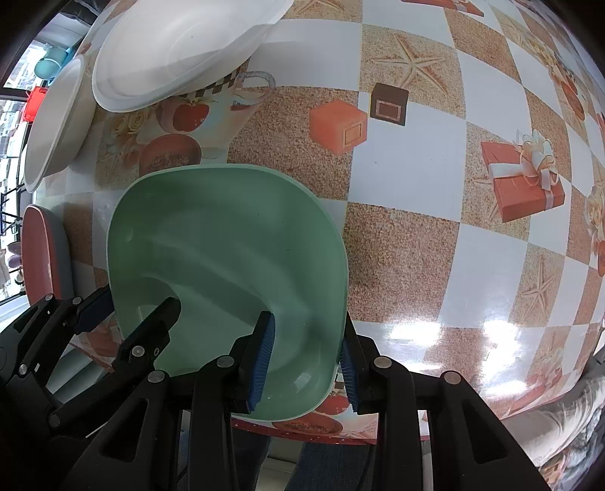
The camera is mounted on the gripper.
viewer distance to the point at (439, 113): 10.6 cm.
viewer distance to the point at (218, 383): 6.4 cm.
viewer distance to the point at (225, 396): 6.2 cm.
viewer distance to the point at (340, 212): 12.6 cm.
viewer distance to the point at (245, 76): 11.4 cm.
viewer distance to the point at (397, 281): 12.9 cm.
